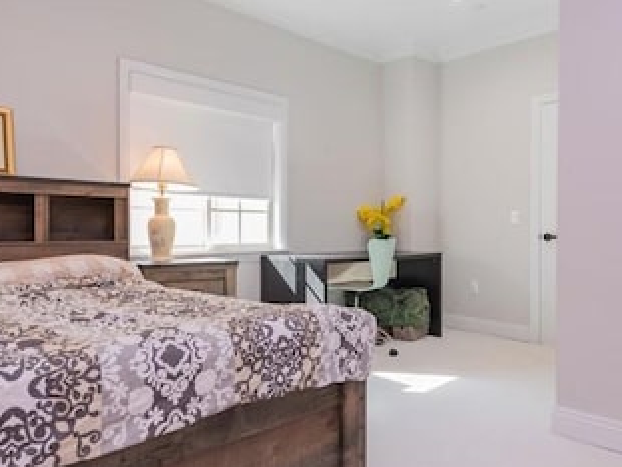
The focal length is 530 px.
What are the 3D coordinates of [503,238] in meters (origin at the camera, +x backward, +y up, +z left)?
(-4.40, -0.04, -1.67)

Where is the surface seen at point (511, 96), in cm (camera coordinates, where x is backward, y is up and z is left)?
(-431, 115, -170)

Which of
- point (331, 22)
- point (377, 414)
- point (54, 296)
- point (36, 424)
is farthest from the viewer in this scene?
point (331, 22)

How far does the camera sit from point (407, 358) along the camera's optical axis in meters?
3.79

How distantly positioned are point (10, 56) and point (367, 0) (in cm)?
229

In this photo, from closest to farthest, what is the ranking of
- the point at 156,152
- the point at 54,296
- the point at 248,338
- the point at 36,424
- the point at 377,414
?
1. the point at 36,424
2. the point at 248,338
3. the point at 54,296
4. the point at 377,414
5. the point at 156,152

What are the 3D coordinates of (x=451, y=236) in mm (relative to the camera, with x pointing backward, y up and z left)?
(-4836, -28, -1333)

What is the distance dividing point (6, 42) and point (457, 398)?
3.08 metres

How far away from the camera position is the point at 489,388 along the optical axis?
304 cm

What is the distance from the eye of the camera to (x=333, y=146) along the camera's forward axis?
4.63m

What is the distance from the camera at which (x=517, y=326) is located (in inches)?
169

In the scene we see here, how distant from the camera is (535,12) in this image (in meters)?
3.92

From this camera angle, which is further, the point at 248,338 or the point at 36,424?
the point at 248,338

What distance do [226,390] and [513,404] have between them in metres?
1.99

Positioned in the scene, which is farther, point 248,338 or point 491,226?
point 491,226

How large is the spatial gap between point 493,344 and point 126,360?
11.7 ft

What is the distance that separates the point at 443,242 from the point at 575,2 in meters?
2.84

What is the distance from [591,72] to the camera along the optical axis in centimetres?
226

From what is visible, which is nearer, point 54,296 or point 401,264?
point 54,296

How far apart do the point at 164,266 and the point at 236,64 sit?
1.68 m

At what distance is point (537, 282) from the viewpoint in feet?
13.6

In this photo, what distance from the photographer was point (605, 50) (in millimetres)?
2212

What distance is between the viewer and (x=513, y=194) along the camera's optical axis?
4299 mm
